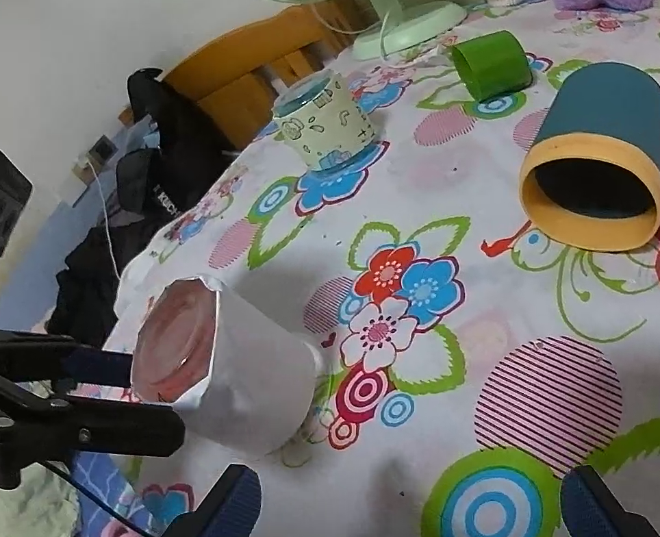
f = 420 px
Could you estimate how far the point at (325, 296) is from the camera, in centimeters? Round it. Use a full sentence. The point at (325, 296) appears at a camera distance of 25cm.
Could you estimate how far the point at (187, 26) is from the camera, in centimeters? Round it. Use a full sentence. The point at (187, 26) appears at a camera distance of 84cm.
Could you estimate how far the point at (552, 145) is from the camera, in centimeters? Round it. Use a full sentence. The point at (552, 145) appears at a camera distance of 15cm.
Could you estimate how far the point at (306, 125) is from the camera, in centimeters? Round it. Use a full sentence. The point at (306, 125) appears at a camera distance of 31cm.
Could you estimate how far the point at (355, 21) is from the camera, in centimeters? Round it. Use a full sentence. The point at (355, 21) appears at a camera distance of 64cm.
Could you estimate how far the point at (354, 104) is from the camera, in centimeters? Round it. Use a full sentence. The point at (354, 104) appears at a camera distance of 32cm.
